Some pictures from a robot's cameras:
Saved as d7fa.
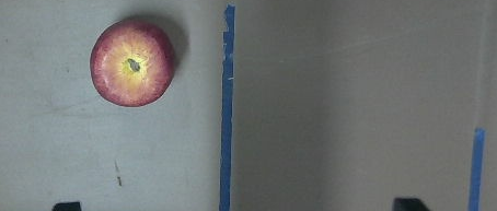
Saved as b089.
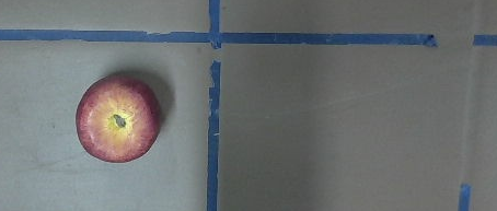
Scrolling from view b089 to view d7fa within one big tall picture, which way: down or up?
down
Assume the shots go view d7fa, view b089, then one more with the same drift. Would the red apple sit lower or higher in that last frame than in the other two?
lower
